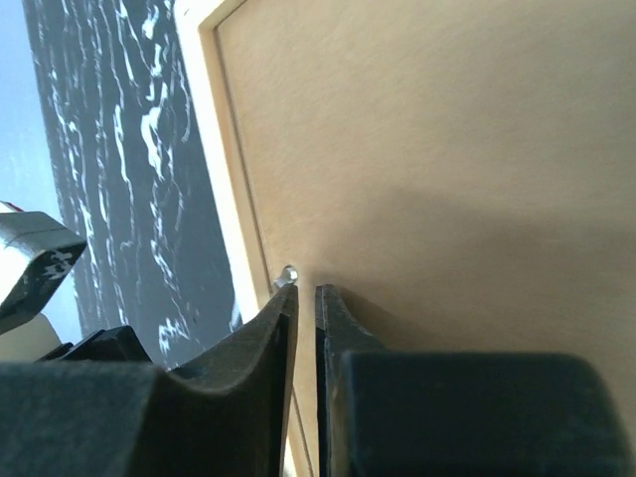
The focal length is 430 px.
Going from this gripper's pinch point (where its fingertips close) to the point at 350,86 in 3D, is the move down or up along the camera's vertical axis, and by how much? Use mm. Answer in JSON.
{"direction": "up", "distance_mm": 64}

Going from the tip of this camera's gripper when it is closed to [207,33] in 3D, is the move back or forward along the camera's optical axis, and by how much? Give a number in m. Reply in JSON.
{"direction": "forward", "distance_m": 0.021}

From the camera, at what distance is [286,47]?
14.4 centimetres

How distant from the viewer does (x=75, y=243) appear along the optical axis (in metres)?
0.183

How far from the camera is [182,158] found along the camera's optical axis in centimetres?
23.9

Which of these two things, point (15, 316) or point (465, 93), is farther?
point (15, 316)

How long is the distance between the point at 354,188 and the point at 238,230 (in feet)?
0.210

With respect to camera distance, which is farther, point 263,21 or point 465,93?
point 263,21

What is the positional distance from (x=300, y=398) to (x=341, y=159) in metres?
0.110

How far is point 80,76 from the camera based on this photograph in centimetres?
33.1

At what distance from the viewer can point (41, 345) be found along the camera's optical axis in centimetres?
19.5

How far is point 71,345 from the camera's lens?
0.656 feet

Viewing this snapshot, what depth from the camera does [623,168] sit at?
0.263 feet

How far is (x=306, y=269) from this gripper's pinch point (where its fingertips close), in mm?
15

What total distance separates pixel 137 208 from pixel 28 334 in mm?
130

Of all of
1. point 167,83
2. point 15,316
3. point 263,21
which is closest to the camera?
point 263,21

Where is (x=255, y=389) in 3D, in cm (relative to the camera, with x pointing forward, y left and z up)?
(7.4, 1.1, -2.6)

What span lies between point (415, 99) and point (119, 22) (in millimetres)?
227

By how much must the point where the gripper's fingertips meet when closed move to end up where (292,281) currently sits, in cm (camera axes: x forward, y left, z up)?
(2.1, 0.5, 0.2)

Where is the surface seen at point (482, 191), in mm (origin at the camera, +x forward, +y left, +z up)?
(102, -39, 11)

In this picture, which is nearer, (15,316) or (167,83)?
(15,316)

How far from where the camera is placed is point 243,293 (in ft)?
0.628

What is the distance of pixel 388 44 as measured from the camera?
0.114m

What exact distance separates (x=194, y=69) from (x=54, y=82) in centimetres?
28.5

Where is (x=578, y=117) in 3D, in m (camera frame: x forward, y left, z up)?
(0.084, -0.052, 0.024)

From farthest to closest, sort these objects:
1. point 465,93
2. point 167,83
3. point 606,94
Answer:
1. point 167,83
2. point 465,93
3. point 606,94

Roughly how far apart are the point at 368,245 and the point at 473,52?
61 mm
